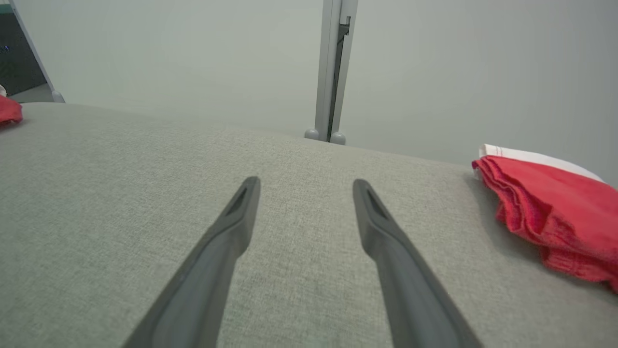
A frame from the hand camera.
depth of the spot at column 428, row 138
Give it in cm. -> Looking through the camera, the spot at column 428, row 138 is about 55 centimetres away.
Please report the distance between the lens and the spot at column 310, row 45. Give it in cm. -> In this image, the depth of the spot at column 310, row 45 is roughly 51 centimetres.
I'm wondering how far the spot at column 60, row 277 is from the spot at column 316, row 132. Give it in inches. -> Between the spot at column 316, row 132 and the spot at column 60, row 277, the distance is 21 inches.
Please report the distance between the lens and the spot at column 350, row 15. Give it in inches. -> The distance from the camera to the spot at column 350, row 15 is 18 inches.
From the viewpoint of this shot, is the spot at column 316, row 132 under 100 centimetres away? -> yes
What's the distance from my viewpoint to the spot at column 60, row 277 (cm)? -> From where the picture was taken, the spot at column 60, row 277 is about 14 centimetres away.
